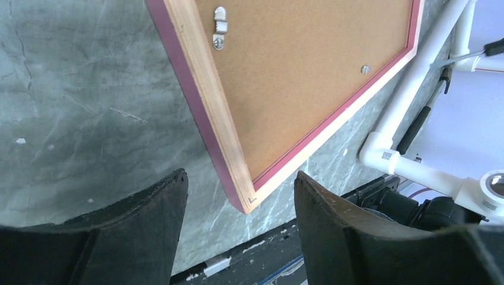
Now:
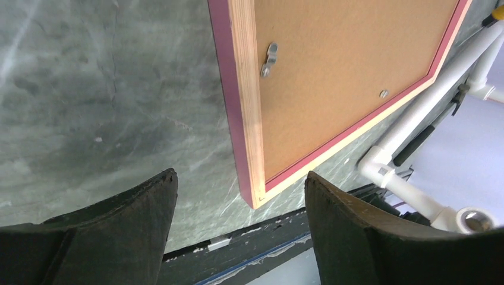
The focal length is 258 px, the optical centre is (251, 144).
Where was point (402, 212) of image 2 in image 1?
[420, 202]
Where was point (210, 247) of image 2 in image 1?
[206, 271]
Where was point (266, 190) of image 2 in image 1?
[255, 190]
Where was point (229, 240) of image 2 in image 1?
[229, 260]
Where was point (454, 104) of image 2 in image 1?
[444, 82]
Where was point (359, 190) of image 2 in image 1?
[368, 186]
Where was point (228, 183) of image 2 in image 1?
[210, 188]
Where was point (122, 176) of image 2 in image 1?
[67, 188]
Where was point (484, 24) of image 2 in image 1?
out of view
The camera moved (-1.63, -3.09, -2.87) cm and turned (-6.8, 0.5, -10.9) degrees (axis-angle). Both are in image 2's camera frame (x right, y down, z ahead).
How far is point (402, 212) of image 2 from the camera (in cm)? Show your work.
Match in image 1: (420, 202)
Lens distortion: small
Without the rotation = (420, 202) rotated by (6.8, -0.5, 10.9) degrees = (402, 200)
Disparity in y = 200 - 212 = -12 px
Pixels from centre = 200 - 144 = 56 px
Depth = (focal length * move down - pixels from centre * move ahead) / disparity = (258 * (-3.09) - 56 * (-2.87)) / (-12) = (-797.22 - (-160.72)) / (-12) = -636.5 / (-12) = 53.0 cm
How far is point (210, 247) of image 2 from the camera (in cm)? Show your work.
Match in image 1: (206, 271)
Lens distortion: small
Without the rotation = (206, 271) rotated by (6.8, -0.5, 10.9) degrees = (186, 225)
Disparity in x = 186 - 210 = -24 px
Pixels from centre = 186 - 251 = -65 px
Depth = (focal length * move right - pixels from centre * move ahead) / disparity = (258 * (-1.63) - (-65) * (-2.87)) / (-24) = (-420.54 - 186.55) / (-24) = -607.09 / (-24) = 25.3 cm
